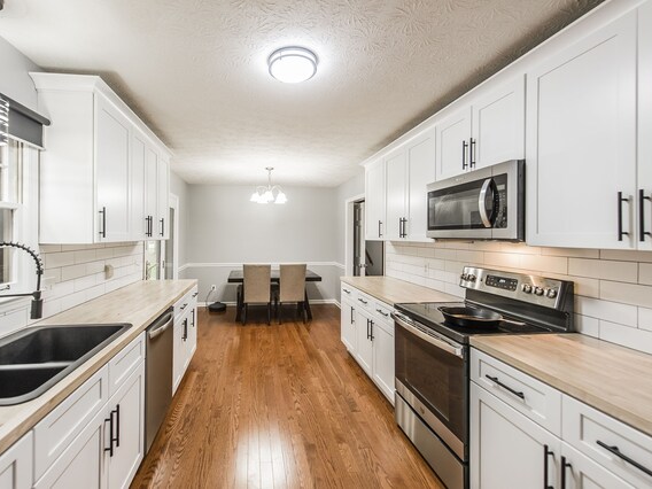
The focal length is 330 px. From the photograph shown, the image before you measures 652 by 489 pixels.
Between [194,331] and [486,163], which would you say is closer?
[486,163]

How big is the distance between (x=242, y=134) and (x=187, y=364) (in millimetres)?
2277

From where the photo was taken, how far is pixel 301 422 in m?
2.43

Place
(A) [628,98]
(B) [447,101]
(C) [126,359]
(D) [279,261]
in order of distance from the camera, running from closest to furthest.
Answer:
(A) [628,98] < (C) [126,359] < (B) [447,101] < (D) [279,261]

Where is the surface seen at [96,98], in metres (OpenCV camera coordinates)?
(-1.35, -0.86, 1.90)

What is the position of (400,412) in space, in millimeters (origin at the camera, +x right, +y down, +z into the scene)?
(505, 1158, 2315)

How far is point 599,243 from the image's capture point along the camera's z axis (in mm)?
1355

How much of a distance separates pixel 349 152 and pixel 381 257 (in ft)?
5.30

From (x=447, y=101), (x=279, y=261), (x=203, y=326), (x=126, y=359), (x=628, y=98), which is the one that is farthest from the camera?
(x=279, y=261)

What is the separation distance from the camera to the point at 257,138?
3361mm

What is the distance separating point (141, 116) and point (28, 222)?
53.4 inches

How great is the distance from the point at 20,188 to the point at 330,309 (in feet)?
16.5

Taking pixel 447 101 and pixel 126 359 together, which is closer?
pixel 126 359

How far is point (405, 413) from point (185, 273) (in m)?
4.89

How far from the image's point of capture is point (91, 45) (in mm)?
1724

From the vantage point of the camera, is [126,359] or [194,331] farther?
[194,331]

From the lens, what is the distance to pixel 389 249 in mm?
4011

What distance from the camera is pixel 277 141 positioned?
349 centimetres

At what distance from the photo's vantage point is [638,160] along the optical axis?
122 cm

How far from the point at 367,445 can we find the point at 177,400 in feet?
5.15

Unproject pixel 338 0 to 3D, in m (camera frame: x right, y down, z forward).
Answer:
(0.05, -1.05, 1.43)

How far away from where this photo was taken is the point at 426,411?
1.97 metres

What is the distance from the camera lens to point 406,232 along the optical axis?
2967mm
